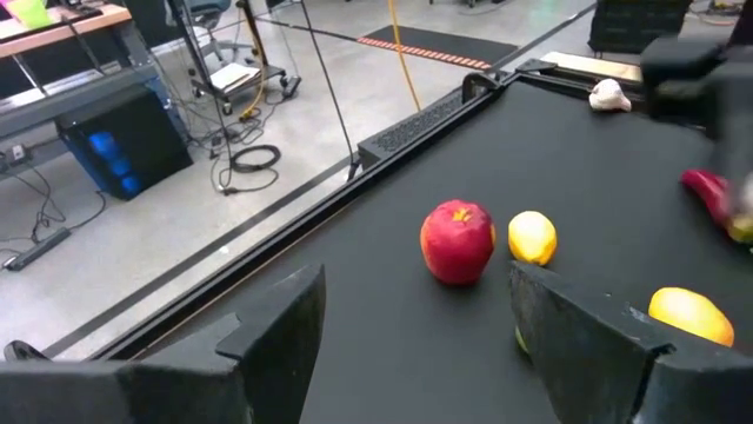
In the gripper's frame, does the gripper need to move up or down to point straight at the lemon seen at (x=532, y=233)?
Down.

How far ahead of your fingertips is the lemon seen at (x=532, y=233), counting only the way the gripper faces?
~28.2 cm.

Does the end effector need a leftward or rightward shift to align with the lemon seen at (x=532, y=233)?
Right.

